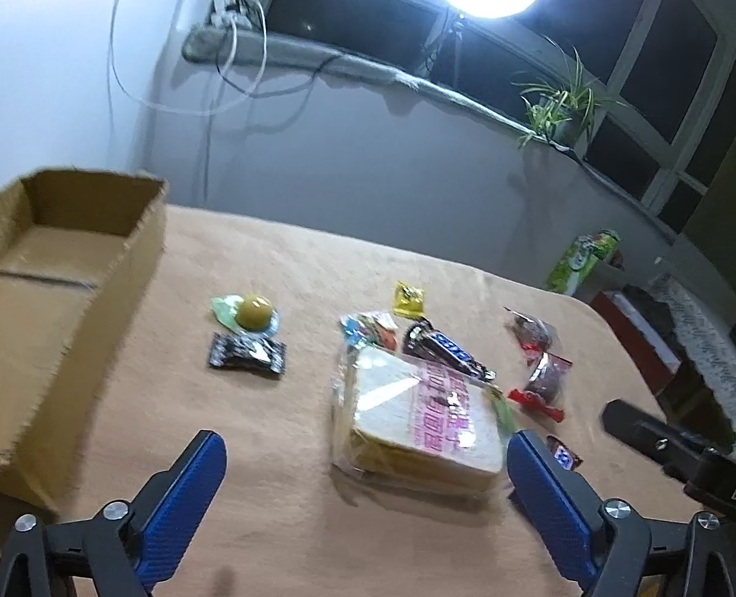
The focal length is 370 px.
what is distance between the surface at (617, 140) and the surface at (417, 589)
(in inches) Answer in JSON. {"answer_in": 80.3}
Please report the distance between the lens and the surface at (602, 70). (in inches) Answer in JSON. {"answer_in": 48.0}
Is the surface at (617, 140) farther from the camera than the surface at (417, 589), or is it the other way around? Answer in JSON. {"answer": "surface at (617, 140)"}
What's the depth of the surface at (307, 350) in this frame, in inches? Answer in JSON. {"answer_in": 10.1}
